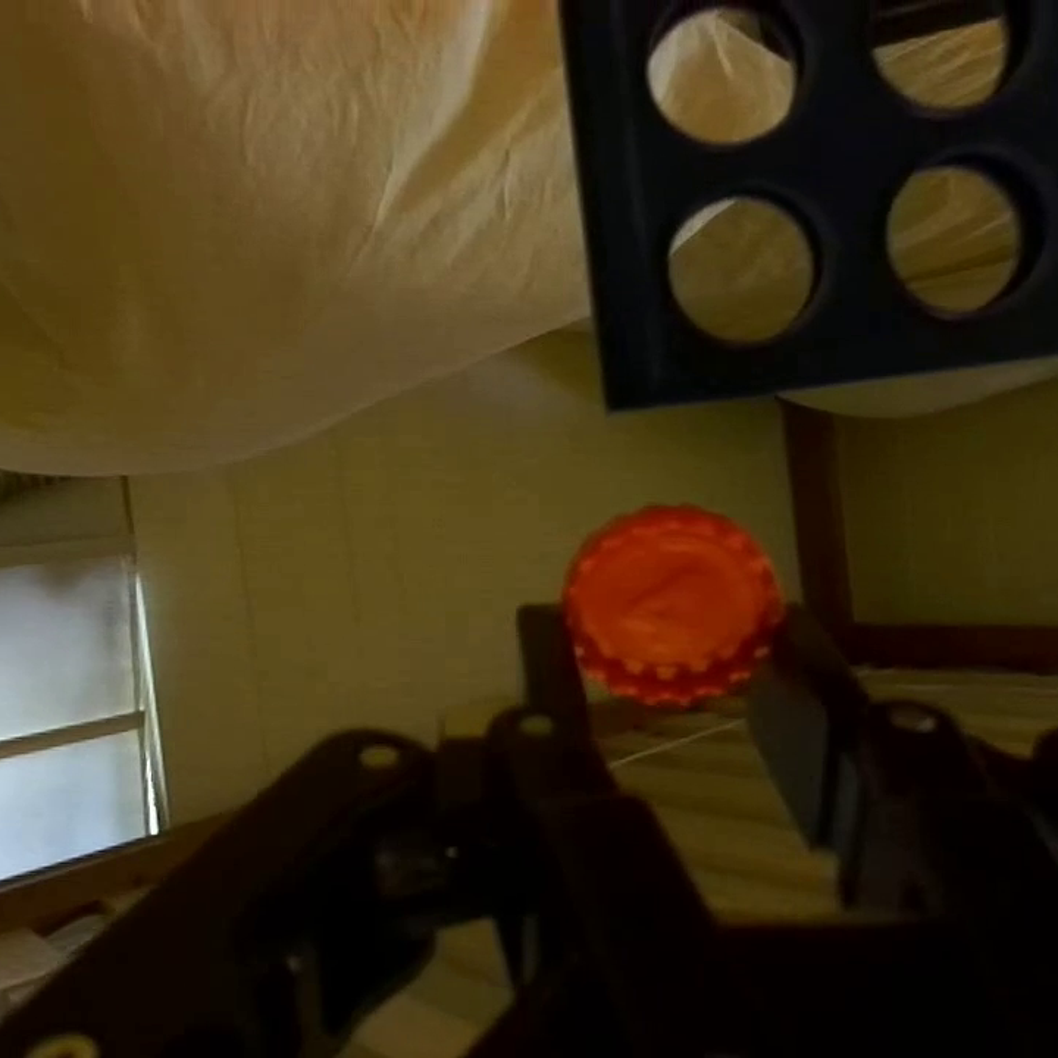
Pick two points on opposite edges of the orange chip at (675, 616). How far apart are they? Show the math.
True size ≈ 3.1 cm
Edges: (641, 508), (703, 703)
Size in the image = √((703 − 641)² + (703 − 508)²) = 205 px
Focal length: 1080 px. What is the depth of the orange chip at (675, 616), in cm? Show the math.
Depth = focal length × true size ÷ size in the image = 1080 × 3.1 ÷ 205 = 16.3 cm
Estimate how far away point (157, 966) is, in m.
0.089
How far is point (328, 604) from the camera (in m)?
1.503
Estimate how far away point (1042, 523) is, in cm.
176.7
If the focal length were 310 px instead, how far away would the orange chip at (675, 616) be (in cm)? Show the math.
Depth = focal length × true size ÷ size in the image = 310 × 3.1 ÷ 205 = 4.7 cm
